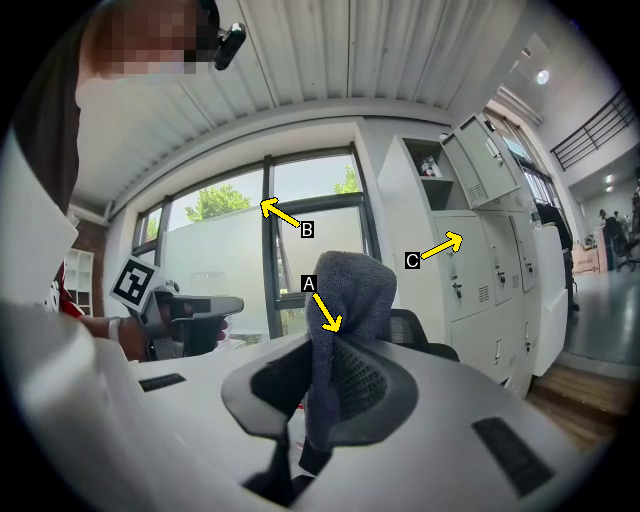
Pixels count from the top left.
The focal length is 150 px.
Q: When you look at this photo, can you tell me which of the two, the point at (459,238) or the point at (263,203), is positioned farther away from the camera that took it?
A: the point at (263,203)
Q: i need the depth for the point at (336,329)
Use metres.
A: 0.09 m
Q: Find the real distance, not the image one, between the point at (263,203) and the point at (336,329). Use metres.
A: 1.56 m
